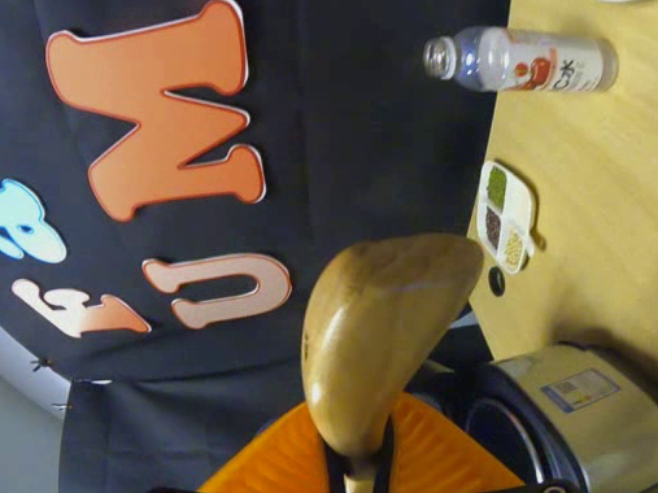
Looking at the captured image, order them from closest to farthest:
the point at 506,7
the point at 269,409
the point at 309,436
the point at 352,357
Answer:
the point at 352,357, the point at 309,436, the point at 506,7, the point at 269,409

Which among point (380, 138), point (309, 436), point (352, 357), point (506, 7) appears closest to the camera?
point (352, 357)

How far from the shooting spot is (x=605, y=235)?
38.3 centimetres

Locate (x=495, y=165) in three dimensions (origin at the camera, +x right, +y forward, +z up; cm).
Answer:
(25.5, 59.0, 13.7)

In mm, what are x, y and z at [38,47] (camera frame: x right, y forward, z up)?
(-439, 435, 313)

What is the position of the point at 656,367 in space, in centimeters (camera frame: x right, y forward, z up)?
(32.2, 30.7, -15.1)

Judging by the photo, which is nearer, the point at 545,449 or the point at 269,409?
the point at 545,449

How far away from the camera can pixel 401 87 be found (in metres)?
0.578

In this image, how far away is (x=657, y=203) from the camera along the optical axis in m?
0.294

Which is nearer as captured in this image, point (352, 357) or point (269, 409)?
point (352, 357)

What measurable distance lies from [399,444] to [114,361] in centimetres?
115.9

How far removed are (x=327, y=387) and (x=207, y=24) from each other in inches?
21.72

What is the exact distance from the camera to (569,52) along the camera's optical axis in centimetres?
28.1

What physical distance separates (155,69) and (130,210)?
29.5 centimetres

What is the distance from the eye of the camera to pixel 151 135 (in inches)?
22.88

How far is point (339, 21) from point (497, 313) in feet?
2.006

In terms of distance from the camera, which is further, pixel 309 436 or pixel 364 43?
pixel 364 43

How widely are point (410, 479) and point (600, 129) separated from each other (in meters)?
0.427

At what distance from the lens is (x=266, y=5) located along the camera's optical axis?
459 millimetres

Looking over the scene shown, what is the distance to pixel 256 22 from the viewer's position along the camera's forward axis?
0.476 metres

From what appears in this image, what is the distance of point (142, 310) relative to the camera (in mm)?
883

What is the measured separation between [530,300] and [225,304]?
24.62 inches

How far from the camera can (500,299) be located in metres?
0.689
